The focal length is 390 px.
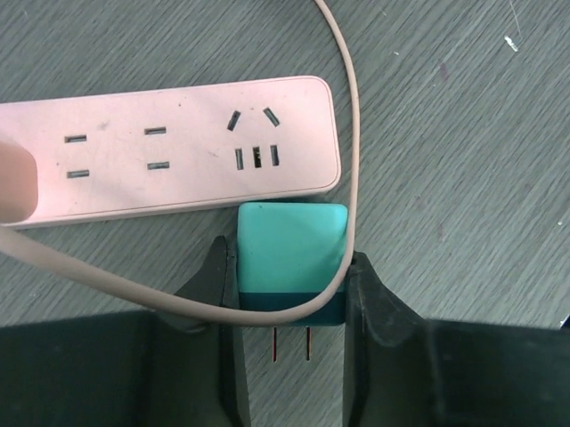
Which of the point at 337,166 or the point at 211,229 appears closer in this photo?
the point at 337,166

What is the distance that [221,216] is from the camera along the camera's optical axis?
0.546 ft

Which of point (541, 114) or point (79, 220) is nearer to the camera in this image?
point (79, 220)

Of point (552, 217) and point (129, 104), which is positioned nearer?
point (129, 104)

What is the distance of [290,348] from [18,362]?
0.139m

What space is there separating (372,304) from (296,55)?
121mm

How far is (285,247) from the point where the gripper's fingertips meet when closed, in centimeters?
1.7

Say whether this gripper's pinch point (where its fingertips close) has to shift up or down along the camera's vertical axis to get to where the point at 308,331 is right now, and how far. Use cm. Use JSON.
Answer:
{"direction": "down", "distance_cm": 2.9}

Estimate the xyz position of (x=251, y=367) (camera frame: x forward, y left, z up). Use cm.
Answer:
(16.2, 1.4, -6.5)

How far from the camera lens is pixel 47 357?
0.116ft

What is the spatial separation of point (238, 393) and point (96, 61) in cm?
14.9

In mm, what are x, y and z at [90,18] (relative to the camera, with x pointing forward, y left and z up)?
(173, 85, 86)

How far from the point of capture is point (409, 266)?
164 millimetres

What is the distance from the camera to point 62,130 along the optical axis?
142 mm

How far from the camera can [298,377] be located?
0.529 feet

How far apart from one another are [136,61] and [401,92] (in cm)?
11.7

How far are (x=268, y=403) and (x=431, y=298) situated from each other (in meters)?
0.082

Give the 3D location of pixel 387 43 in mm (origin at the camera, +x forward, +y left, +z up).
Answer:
(171, -47, 77)

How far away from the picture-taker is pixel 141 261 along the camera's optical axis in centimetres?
16.5

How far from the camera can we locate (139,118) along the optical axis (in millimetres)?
142

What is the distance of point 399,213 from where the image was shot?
166 mm

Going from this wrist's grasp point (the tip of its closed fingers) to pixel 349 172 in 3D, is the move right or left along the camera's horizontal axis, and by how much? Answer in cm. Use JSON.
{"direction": "right", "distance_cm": 2.1}

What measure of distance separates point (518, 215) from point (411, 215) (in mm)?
49

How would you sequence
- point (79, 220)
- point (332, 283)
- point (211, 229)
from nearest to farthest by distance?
point (332, 283)
point (79, 220)
point (211, 229)

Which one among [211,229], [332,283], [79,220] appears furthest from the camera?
[211,229]

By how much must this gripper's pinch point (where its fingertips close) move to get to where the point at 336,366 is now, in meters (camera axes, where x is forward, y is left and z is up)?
(0.012, -0.015, -0.046)

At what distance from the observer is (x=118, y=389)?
0.045 m
